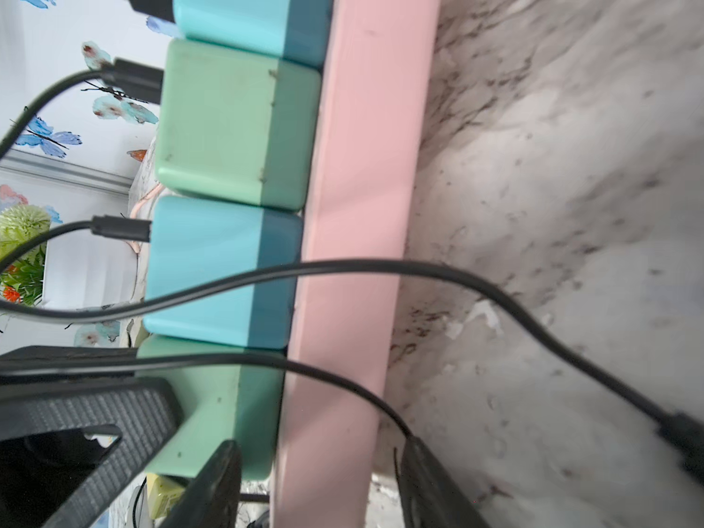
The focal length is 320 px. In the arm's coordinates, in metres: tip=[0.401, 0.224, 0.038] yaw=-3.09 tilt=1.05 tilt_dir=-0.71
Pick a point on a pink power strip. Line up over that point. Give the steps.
Pink power strip: pixel (382, 32)
Spot straight below the gripper: (313, 460)
Error right in the picture ≈ 0.039 m
Error up in the picture ≈ 0.102 m
Picture right, in the arm's axes = (cos(yaw), sin(yaw)) = (cos(-3.09), sin(-3.09)) = (-0.999, -0.052)
Picture up, in the arm's axes = (-sin(yaw), cos(yaw)) = (0.052, -0.999)
Move = error right × picture right + error up × picture up = 0.039 × (-0.999, -0.052) + 0.102 × (0.052, -0.999) = (-0.034, -0.104) m
New position = tip + move = (0.401, 0.224) + (-0.034, -0.104) = (0.367, 0.120) m
Length of the move = √((-0.034)² + (-0.104)²) = 0.109 m
Already lined up (within 0.02 m)? 0.109 ≥ 0.02, so no
